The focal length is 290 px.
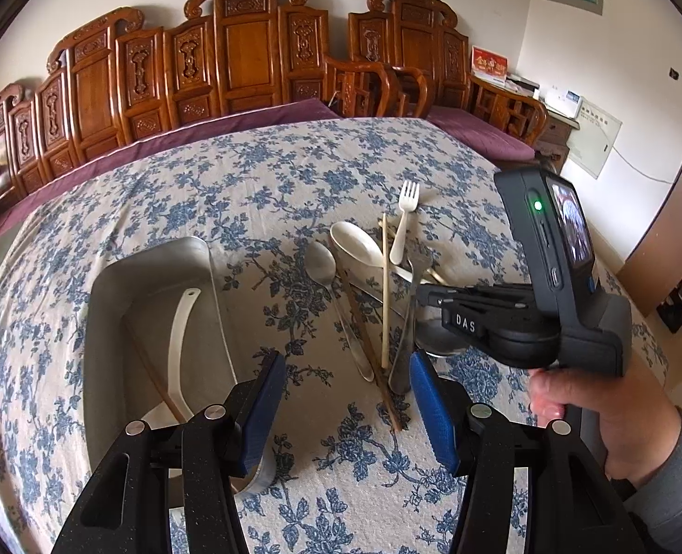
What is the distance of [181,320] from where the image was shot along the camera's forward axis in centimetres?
20.6

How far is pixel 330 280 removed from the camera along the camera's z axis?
0.276 meters

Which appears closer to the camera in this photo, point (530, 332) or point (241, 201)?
point (530, 332)

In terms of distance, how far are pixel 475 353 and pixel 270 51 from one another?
1288 mm

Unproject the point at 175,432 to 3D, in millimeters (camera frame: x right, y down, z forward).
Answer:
(-52, 48, 68)

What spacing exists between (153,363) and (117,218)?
0.275 meters

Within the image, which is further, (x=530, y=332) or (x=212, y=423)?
(x=530, y=332)

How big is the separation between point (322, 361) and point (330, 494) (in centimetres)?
10.5

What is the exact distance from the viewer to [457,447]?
0.063m

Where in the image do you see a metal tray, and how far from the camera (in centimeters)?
(116,293), 21.3 centimeters

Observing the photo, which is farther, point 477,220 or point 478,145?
point 478,145

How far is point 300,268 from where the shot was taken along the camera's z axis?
0.285 metres

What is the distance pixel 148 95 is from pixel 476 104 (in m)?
1.602

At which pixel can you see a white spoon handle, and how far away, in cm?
(176, 344), 19.2 cm

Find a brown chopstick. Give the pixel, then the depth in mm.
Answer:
[153, 377], 194 mm

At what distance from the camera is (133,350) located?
207 mm

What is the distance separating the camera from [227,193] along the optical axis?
37.4 centimetres

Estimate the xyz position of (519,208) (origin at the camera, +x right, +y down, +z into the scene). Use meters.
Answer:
(0.091, -0.035, 0.122)

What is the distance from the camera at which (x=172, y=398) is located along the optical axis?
0.564ft

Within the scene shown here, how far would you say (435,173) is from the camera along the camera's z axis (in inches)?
17.69
